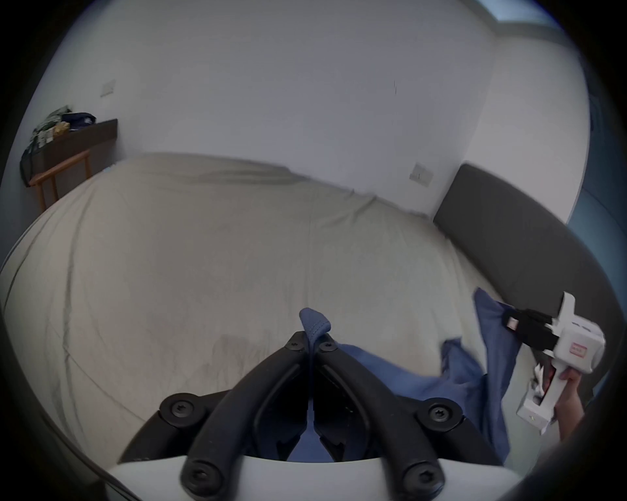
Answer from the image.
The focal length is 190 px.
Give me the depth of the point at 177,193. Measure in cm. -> 45.7 centimetres.
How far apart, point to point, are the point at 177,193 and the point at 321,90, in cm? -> 79.1 centimetres.
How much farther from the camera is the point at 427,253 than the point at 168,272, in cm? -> 40.5 centimetres.
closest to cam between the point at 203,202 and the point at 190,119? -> The point at 203,202.
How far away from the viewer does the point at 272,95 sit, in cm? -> 67.6 centimetres.
